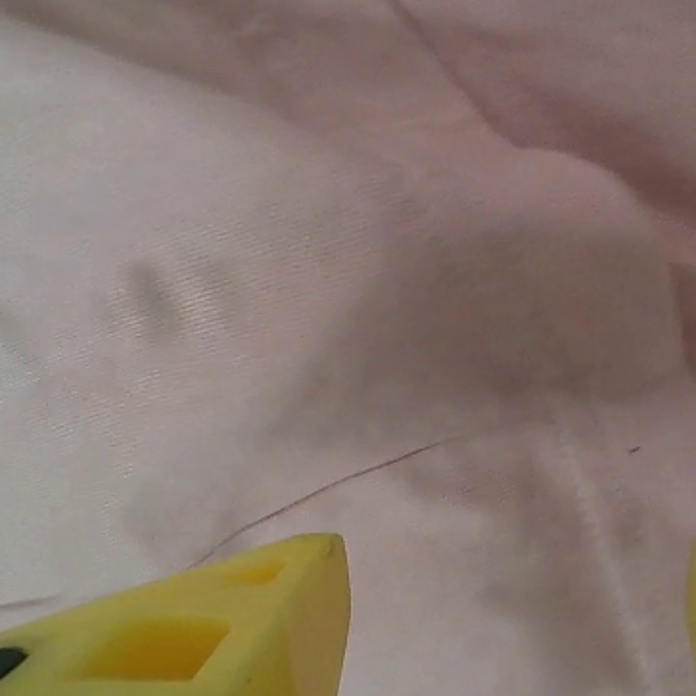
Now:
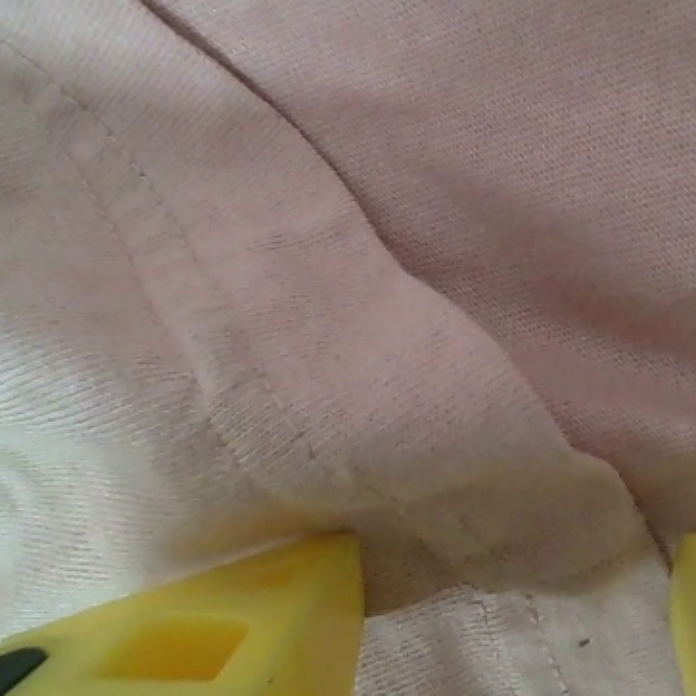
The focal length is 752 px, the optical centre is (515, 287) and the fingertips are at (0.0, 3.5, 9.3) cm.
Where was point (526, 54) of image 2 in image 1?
[610, 0]
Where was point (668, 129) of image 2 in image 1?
out of view
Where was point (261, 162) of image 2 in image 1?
[410, 79]
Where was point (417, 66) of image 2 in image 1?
[533, 8]
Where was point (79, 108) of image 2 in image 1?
[277, 34]
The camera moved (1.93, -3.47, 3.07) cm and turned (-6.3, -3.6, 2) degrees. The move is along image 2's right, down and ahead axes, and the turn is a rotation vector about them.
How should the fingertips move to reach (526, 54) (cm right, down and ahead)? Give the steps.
In image 1: (610, 0)
Lens distortion: small
With the camera's turn undone = (610, 0) rotated by (6.3, 3.6, -2) degrees = (652, -107)
Parallax in y = -107 − 54 = -161 px
Pixels from centre = -107 − 287 = -394 px
Depth = (focal length × move down − pixels from centre × move ahead) ÷ parallax = (752 × (-3.47) − (-394) × 3.07) ÷ (-161) = (-2609.44 − (-1209.58)) ÷ (-161) = -1399.86 ÷ (-161) = 8.7 cm
Right of the camera = (x − centre x) × depth ÷ focal length = (526 − 515) × 8.7 ÷ 752 = 0.1 cm
Down from the camera = (y − centre y) × depth ÷ focal length = (54 − 287) × 8.7 ÷ 752 = -2.7 cm
Offset = (right, down, depth) − fingertips = (0.1, -2.7, 8.7) − (0.0, 3.5, 9.3) = (0.1, -6.2, -0.6) cm
Between the fingers? no
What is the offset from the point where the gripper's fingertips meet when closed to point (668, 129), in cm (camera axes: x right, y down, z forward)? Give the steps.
In image 1: out of view, so can't triangulate
Depth ≈ 8.3 cm
Right of the camera = (x − centre x) × depth ÷ focal length = (668 − 515) × 8.3 ÷ 752 = 1.7 cm
Down from the camera = (y − centre y) × depth ÷ focal length = (129 − 287) × 8.3 ÷ 752 = -1.7 cm
Offset = (right, down, depth) − fingertips = (1.7, -1.7, 8.3) − (0.0, 3.5, 9.3) = (1.7, -5.2, -1.0) cm
Between the fingers? no
